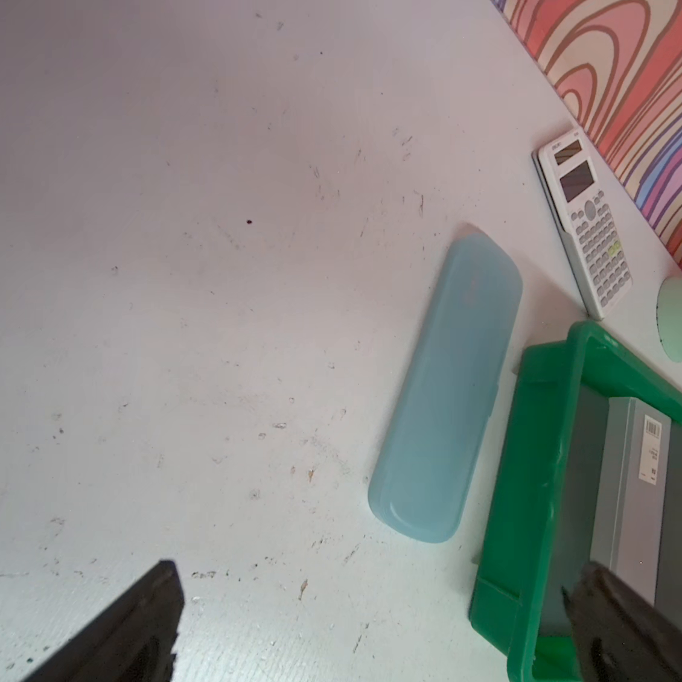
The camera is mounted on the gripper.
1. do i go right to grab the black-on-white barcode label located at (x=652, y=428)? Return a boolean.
True
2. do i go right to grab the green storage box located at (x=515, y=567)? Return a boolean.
True
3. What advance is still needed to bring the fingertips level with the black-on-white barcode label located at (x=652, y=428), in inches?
10.3 in.
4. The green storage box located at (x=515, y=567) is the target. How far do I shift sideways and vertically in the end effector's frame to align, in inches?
Right: 4.0 in / down: 6.7 in.
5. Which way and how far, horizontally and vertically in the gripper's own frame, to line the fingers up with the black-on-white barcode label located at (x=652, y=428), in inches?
Right: 10.7 in / down: 5.9 in.
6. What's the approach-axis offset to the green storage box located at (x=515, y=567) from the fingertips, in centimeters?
13.3 cm.
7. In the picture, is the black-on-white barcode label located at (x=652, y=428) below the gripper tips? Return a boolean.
False.
